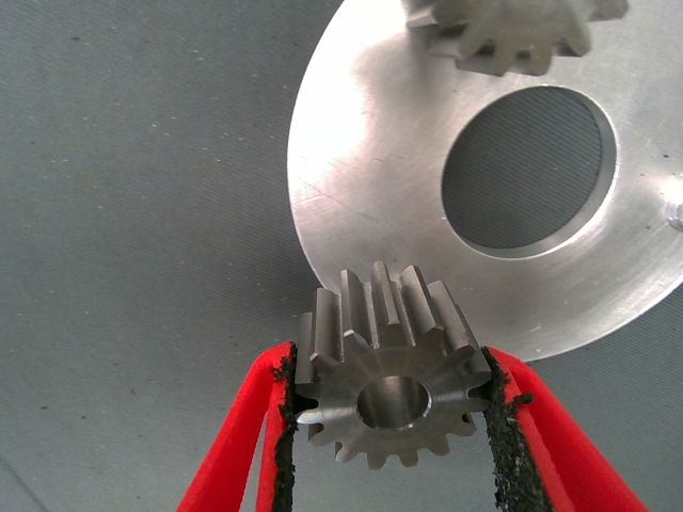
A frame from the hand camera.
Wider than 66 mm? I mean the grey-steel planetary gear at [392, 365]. no
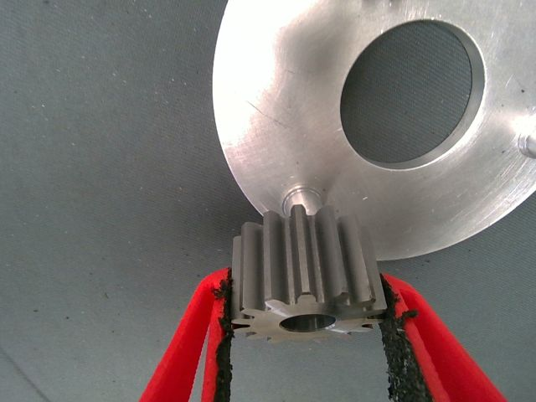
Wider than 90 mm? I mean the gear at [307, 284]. no
